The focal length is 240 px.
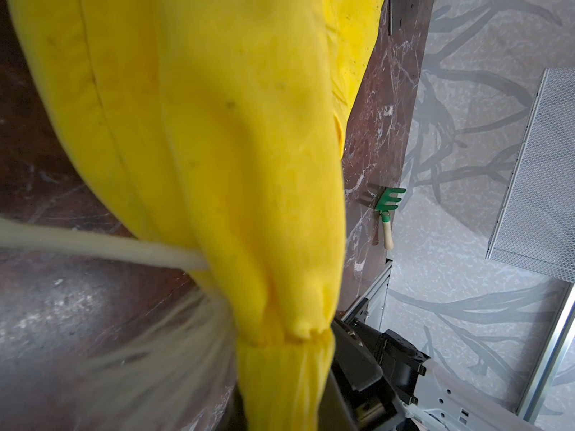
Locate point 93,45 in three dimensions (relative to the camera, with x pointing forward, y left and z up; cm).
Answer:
(8.9, 7.3, 6.0)

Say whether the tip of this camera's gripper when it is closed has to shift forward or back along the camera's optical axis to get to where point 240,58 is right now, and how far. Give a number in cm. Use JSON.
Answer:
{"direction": "back", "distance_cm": 4.2}

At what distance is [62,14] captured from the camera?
3.36 inches

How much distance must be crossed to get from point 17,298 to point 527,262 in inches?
27.76

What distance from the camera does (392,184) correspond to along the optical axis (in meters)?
0.580

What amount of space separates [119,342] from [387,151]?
50.2 cm

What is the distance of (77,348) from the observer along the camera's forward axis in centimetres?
13.2

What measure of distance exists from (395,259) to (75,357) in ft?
2.492

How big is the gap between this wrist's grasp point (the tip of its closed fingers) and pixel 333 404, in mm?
29

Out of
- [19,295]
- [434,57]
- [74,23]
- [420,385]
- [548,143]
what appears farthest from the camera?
[434,57]

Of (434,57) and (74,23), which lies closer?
(74,23)

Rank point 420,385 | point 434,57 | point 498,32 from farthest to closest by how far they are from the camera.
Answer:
point 434,57 > point 498,32 > point 420,385

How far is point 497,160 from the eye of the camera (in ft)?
1.861

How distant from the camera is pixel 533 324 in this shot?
577 mm

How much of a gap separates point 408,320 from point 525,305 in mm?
279

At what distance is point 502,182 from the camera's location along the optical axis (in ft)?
1.867

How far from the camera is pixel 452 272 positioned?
65.9cm

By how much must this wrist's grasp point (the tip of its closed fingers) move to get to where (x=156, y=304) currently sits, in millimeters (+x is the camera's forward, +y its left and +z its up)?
(68, 88, -7)

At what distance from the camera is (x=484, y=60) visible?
55.0cm

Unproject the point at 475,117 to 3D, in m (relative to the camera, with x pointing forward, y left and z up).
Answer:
(0.576, -0.447, 0.217)

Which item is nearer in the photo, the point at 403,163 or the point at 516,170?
the point at 516,170

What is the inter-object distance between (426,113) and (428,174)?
0.148 m

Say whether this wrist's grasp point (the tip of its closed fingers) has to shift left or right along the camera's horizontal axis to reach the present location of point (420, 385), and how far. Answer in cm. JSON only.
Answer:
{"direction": "right", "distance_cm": 21.5}

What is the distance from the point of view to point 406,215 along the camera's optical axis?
703mm

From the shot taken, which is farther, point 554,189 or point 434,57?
point 434,57

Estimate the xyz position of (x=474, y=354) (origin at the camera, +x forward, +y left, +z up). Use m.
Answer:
(0.660, -0.507, -0.353)

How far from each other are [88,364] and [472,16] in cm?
84.2
